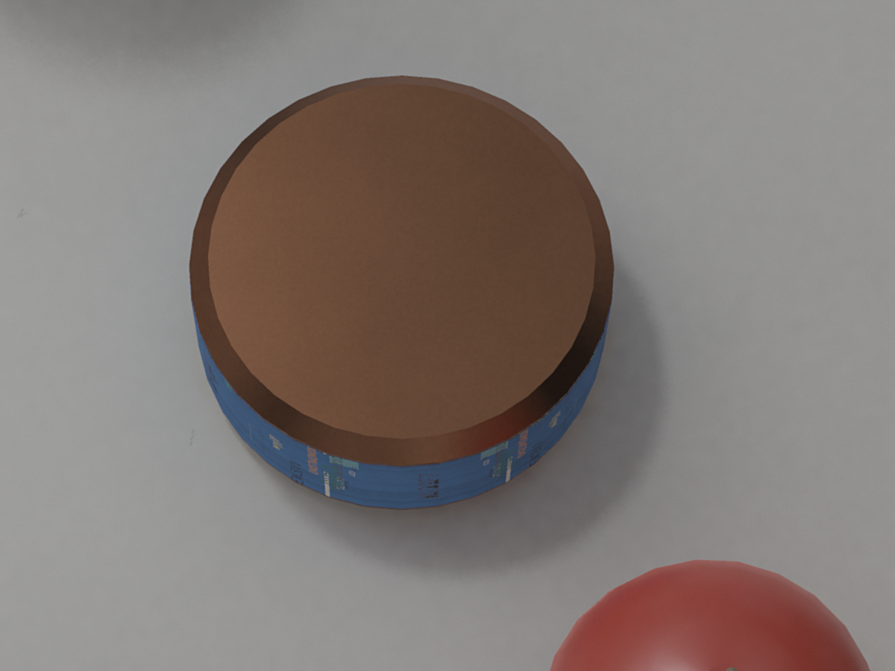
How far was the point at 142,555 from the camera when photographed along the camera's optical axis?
600mm

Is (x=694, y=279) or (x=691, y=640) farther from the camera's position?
(x=694, y=279)

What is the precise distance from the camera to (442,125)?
59.9cm

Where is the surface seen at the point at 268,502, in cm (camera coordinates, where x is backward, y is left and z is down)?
(-60.5, 3.7, 3.4)

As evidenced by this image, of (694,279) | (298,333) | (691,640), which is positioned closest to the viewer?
(691,640)

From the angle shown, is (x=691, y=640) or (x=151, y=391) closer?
(x=691, y=640)

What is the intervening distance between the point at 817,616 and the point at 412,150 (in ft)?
0.418

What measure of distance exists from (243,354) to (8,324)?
0.214ft

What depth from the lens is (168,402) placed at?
0.613 metres

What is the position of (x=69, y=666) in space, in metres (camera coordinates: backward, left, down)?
(-0.591, 0.075, 0.066)

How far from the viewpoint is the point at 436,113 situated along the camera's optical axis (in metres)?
0.600

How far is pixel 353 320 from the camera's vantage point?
583 mm

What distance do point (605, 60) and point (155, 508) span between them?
14.0 centimetres

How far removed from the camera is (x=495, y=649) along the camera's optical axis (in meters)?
0.594

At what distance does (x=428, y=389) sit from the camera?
577 millimetres

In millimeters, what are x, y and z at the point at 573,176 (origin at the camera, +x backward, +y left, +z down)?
(-596, -25, -32)

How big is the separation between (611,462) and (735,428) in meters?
0.027

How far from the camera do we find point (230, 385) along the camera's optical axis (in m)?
0.582

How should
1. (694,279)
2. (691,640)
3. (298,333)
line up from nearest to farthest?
(691,640)
(298,333)
(694,279)

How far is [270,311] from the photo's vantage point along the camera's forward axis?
0.583 m

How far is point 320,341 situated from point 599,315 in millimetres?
56

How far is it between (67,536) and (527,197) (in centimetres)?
11.6
